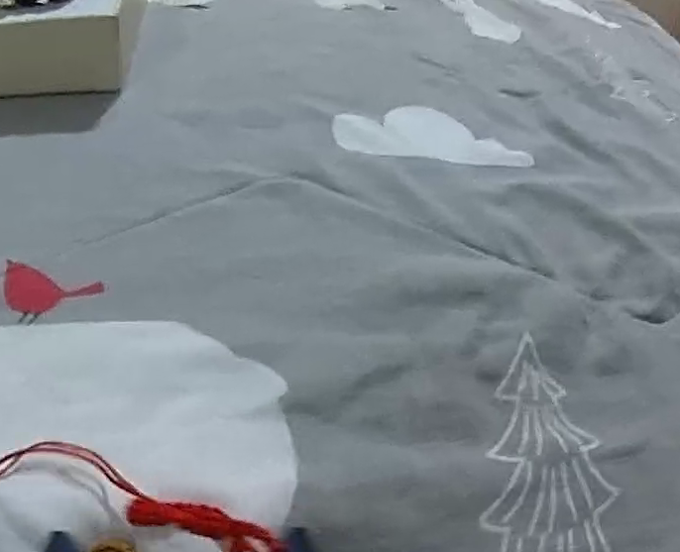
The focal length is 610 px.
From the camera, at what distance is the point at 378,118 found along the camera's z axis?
24.1 cm

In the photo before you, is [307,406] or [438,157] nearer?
[307,406]

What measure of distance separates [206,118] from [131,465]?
140 mm

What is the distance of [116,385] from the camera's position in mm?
140

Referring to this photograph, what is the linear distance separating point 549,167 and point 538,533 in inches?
6.12

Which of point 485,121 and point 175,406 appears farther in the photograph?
point 485,121

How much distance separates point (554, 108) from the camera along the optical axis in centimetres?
28.2

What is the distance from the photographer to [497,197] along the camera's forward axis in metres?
0.22

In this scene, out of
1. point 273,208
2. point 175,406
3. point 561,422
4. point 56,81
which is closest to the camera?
point 175,406

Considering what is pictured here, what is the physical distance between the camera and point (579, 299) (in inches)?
7.71

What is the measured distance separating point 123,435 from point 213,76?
0.543ft

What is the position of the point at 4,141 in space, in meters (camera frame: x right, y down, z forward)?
(-0.118, -0.054, 0.196)

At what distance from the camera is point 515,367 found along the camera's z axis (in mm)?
171

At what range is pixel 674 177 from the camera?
27.1 centimetres

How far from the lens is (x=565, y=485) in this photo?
14.8 cm

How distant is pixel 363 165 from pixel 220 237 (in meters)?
0.07

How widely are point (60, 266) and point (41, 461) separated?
6.2 cm

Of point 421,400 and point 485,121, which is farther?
point 485,121

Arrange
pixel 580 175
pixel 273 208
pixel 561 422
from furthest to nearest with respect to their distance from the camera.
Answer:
1. pixel 580 175
2. pixel 273 208
3. pixel 561 422

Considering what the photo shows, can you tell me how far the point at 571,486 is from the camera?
149mm

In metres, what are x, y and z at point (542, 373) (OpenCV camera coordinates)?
(0.061, 0.026, 0.171)

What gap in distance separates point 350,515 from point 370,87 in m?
0.18

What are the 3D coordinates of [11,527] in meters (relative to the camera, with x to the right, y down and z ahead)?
(-0.070, 0.054, 0.110)
